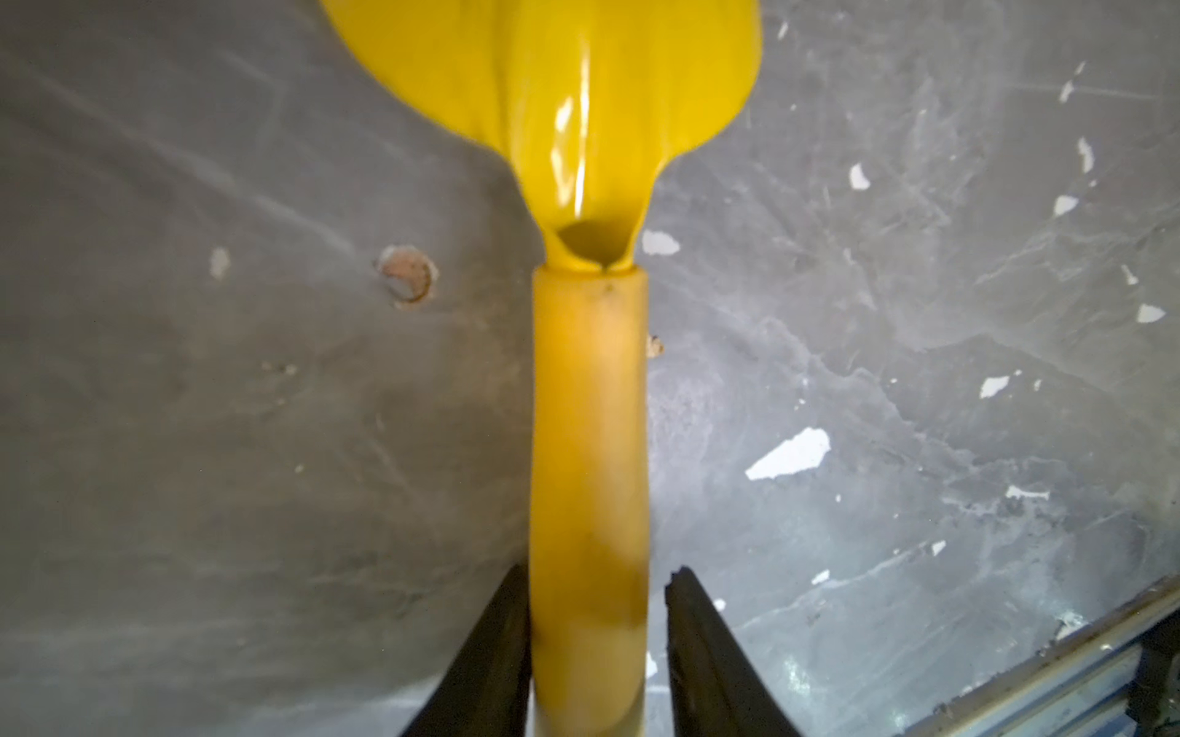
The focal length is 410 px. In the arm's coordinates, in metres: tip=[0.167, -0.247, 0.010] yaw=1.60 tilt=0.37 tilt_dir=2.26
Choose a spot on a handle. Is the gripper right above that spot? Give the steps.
Handle: pixel (571, 605)
Going straight down, the gripper lands at: (591, 590)
Error right in the image ≈ -0.010 m
Error up in the image ≈ 0.015 m (measured in the arm's xy plane; from this camera angle, the point appears below the landing spot)
Image right, in the arm's axes = (cos(yaw), sin(yaw)) = (cos(1.60), sin(1.60)) = (-0.029, 1.000)
Image up, in the arm's axes = (-sin(yaw), cos(yaw)) = (-1.000, -0.029)
Move = error right * image right + error up * image up = -0.010 * (-0.029, 1.000) + 0.015 * (-1.000, -0.029) = (-0.015, -0.010) m
Target = tip + move = (0.167, -0.247) + (-0.015, -0.010) = (0.152, -0.257) m
Distance to move = sqrt((-0.015)^2 + (-0.010)^2) = 0.018 m
Lined up (within 0.02 m)? 0.018 < 0.02, so yes
